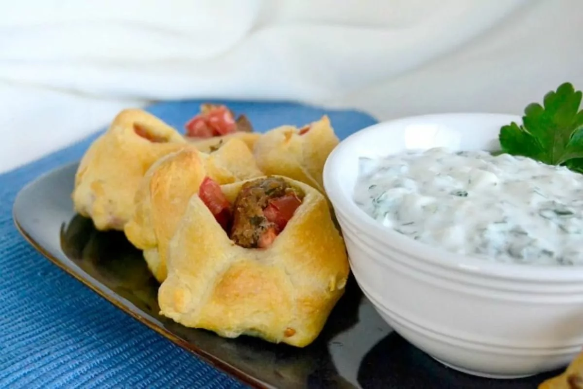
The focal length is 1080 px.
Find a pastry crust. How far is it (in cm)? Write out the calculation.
Location: (256, 275)
Endpoints: (162, 284), (347, 266)
Span in pixels = sqrt((347 - 162)^2 + (284 - 266)^2) = 186 px
Physical span: about 5.8 cm
Depth = focal length * physical span / span in pixels = 1080 * 5.8 / 186 = 33.7 cm
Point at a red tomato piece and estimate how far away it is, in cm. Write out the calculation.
Location: (215, 201)
Endpoints: (204, 179), (228, 225)
Span in pixels = sqrt((228 - 204)^2 + (225 - 179)^2) = 52 px
Physical span: about 1.7 cm
Depth = focal length * physical span / span in pixels = 1080 * 1.7 / 52 = 35.3 cm
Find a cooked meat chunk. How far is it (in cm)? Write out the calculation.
Location: (256, 215)
Endpoints: (238, 244), (285, 181)
Span in pixels = sqrt((285 - 238)^2 + (244 - 181)^2) = 79 px
Physical span: about 2.5 cm
Depth = focal length * physical span / span in pixels = 1080 * 2.5 / 79 = 34.2 cm
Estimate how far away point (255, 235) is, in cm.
34.2
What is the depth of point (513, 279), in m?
0.287
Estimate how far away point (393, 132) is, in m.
0.374
